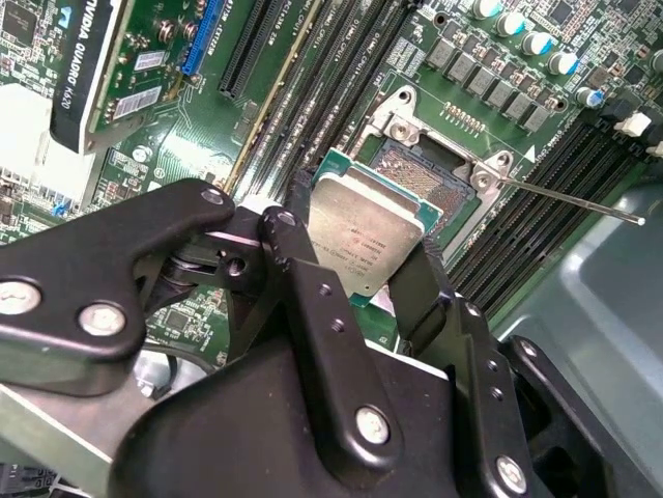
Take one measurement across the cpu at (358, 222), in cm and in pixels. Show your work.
True size: about 4.6 cm
Endpoints: (312, 182), (404, 261)
Size in the image = sqrt((404 - 312)^2 + (261 - 182)^2) = 121 px
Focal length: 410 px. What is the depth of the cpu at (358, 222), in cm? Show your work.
Distance from the camera = focal length * true size / size in the image = 410 * 4.6 / 121 = 15.6 cm
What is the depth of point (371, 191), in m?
0.145
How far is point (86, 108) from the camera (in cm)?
11.6
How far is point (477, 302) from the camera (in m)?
0.228
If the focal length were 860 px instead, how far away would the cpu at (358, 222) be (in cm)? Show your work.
Distance from the camera = focal length * true size / size in the image = 860 * 4.6 / 121 = 32.7 cm
